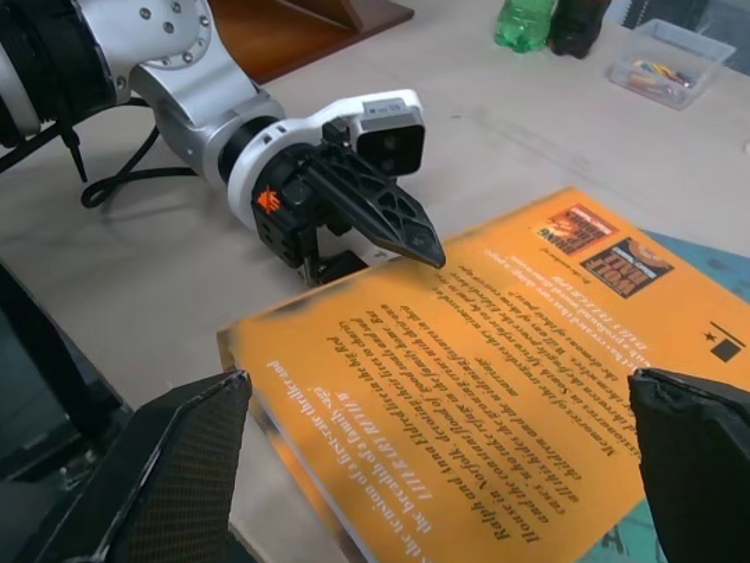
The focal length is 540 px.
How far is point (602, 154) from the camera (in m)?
0.486
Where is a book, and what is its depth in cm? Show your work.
Pixel: (445, 410)
Edge pixels: (396, 261), (623, 516)
Size in the image = sqrt((623 - 396)^2 + (516 - 261)^2) = 341 px
Physical size: about 15.4 cm
Distance = focal length * physical size / size in the image = 540 * 15.4 / 341 = 24.4 cm
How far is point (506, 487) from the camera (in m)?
0.205
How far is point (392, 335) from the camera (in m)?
0.249
